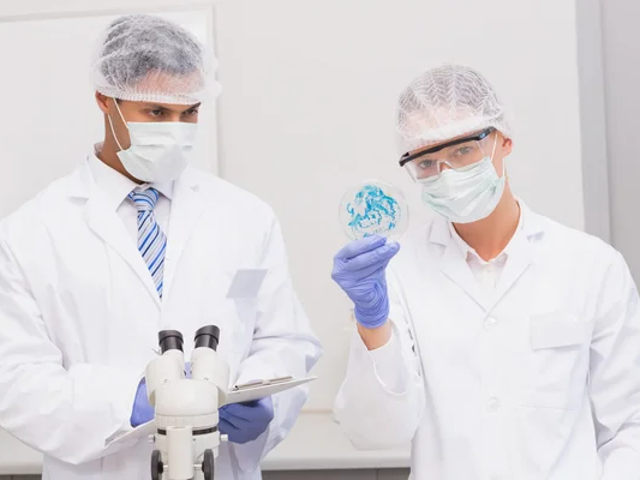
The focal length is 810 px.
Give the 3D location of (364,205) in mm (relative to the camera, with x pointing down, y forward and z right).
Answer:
(-64, 1515, 84)

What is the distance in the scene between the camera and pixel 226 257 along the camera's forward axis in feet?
5.95

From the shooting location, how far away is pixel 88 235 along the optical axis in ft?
5.76

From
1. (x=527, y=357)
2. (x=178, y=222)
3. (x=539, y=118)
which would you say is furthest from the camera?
(x=539, y=118)

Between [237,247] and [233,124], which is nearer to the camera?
[237,247]

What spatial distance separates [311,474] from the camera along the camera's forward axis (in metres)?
2.22

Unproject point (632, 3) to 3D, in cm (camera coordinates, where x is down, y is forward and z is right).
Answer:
(-78, 265, 103)

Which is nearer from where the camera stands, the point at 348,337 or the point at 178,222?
the point at 178,222

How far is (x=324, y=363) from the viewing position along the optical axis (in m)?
2.69

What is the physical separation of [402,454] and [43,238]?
3.54ft

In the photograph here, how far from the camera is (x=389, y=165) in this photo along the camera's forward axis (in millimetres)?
2647

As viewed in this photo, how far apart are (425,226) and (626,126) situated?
124 centimetres

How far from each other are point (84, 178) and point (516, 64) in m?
1.46

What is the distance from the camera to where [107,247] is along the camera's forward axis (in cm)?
174

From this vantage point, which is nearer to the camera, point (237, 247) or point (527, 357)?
point (527, 357)

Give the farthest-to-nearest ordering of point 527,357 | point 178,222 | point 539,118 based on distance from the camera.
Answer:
point 539,118 → point 178,222 → point 527,357

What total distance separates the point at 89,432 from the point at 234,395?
0.39 m

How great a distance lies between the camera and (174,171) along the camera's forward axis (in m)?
1.80

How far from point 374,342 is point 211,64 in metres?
0.82

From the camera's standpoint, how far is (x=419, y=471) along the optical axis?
1.55m

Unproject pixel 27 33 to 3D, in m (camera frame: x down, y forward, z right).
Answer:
(-0.68, 2.68, -0.97)

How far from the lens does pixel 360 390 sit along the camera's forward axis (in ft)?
4.81

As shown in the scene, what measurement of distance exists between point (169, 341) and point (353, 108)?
1.51 meters
